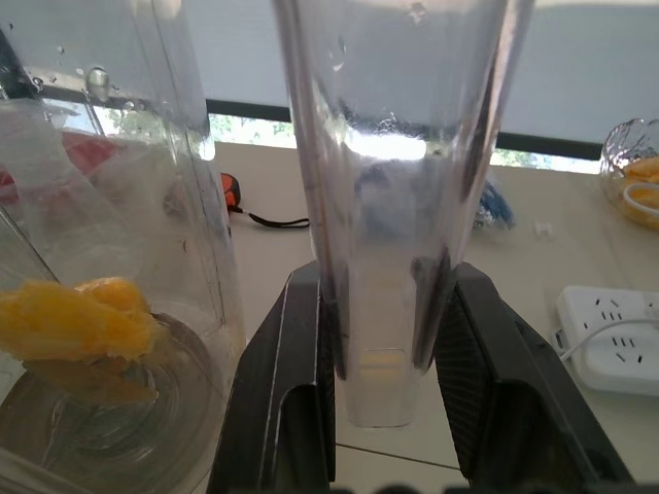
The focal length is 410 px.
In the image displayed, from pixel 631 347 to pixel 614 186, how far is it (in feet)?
0.694

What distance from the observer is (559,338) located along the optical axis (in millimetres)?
333

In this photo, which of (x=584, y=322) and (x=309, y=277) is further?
(x=584, y=322)

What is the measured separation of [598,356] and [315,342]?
330 mm

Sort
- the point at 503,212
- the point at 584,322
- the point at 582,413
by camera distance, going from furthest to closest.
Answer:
the point at 503,212 → the point at 584,322 → the point at 582,413

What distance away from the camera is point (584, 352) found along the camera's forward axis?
311 mm

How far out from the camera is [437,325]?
0.250 ft

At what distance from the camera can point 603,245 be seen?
0.432m

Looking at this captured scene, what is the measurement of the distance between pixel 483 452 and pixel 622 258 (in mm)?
451

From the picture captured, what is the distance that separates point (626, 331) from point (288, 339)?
36.3 cm

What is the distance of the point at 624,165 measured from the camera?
1.490 ft

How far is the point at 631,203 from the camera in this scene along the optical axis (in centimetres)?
41.9

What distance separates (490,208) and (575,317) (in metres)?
0.168

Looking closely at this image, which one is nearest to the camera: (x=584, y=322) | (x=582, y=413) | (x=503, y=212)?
(x=582, y=413)

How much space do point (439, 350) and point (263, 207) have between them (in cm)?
39.8

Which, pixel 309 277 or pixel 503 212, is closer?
pixel 309 277

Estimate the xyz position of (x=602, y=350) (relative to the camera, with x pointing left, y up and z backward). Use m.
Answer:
(-0.216, -0.080, -0.311)

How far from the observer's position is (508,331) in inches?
2.56

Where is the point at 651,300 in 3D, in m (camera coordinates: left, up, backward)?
(-0.277, -0.045, -0.340)

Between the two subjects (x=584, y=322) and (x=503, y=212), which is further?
(x=503, y=212)

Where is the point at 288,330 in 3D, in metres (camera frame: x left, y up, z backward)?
(0.006, -0.014, -0.067)

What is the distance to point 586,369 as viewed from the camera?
30.7cm

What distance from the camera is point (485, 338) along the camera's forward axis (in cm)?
6.4
